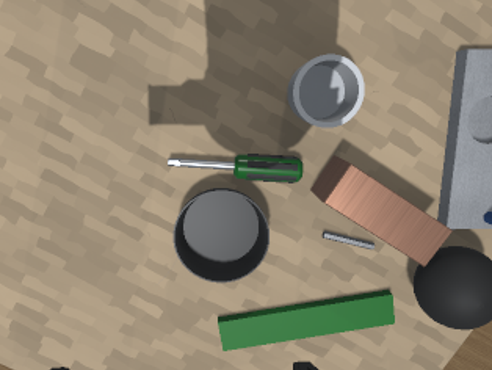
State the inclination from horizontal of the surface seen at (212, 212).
0 deg
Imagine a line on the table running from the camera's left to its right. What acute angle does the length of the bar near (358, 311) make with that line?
9 deg
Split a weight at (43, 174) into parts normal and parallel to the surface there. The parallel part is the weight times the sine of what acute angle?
0 deg
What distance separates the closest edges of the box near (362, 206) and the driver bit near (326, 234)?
0.9 centimeters
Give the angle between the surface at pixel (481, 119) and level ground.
0 deg
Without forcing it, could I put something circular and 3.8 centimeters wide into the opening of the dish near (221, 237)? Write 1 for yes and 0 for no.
1
